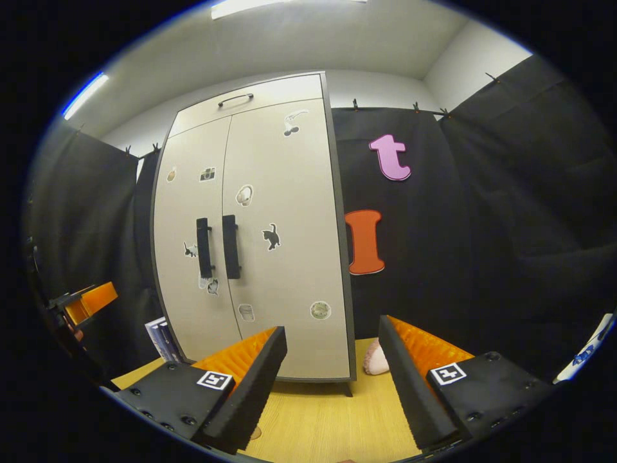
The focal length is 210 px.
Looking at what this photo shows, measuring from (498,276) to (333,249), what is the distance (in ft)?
2.92

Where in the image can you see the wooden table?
[325, 418]

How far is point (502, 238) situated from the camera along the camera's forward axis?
0.63 m

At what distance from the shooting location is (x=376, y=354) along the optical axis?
0.56 m

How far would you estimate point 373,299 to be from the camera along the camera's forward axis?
2.899 ft

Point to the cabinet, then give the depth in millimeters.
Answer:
(274, 257), 416 millimeters

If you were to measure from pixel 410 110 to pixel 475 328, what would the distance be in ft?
4.77

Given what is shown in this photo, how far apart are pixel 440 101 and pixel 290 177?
1911 millimetres

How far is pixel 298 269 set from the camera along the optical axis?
0.41 metres

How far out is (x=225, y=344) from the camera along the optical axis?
16.87 inches

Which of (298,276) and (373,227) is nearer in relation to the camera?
(298,276)

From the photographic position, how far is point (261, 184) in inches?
17.01

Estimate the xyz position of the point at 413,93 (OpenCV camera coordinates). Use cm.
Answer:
(87.9, -139.7, 123.9)

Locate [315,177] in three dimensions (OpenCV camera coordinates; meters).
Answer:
(0.013, -0.129, 0.421)

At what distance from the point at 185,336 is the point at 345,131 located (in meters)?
1.18

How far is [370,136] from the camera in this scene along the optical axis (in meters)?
0.91

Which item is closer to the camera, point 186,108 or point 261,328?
point 261,328

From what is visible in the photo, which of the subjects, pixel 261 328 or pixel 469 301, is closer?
pixel 261 328

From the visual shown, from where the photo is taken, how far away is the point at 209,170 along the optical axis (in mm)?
459
